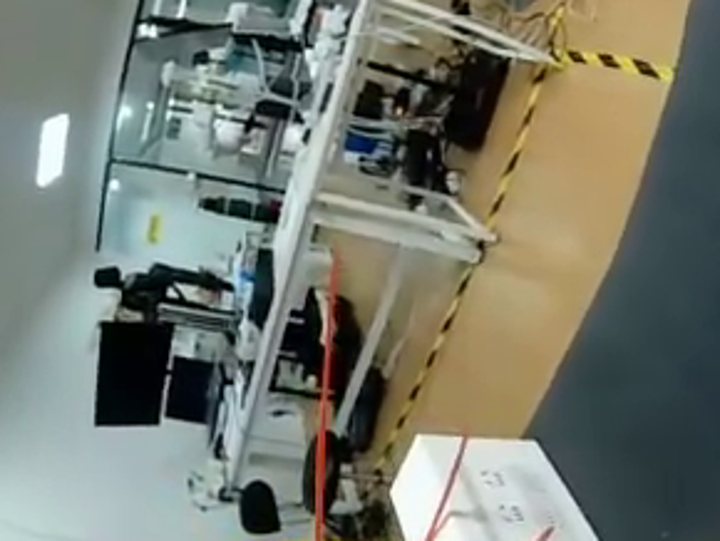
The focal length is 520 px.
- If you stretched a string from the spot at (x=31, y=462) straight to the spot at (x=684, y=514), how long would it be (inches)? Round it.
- 141 inches.
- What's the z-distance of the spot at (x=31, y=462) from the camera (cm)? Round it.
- 274 centimetres.
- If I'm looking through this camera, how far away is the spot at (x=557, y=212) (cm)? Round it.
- 162 centimetres.
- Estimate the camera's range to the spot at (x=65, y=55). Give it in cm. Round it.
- 365 centimetres.
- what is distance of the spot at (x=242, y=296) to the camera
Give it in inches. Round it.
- 85 inches.
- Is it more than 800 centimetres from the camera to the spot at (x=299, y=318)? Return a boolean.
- False
